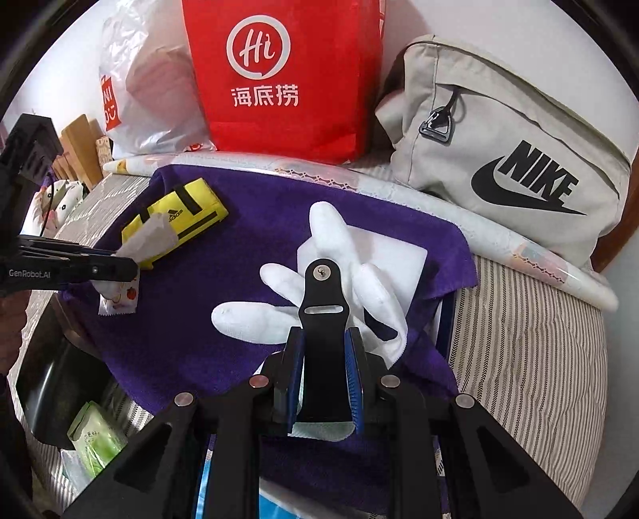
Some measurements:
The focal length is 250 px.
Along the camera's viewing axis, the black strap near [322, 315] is 12.8 cm out.
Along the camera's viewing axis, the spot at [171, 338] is 16.0 cm out.
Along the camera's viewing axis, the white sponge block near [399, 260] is 14.7 cm out.
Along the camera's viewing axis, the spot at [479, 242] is 19.4 cm out.
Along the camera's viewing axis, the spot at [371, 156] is 29.2 cm out.
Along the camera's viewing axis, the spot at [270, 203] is 22.1 cm out.
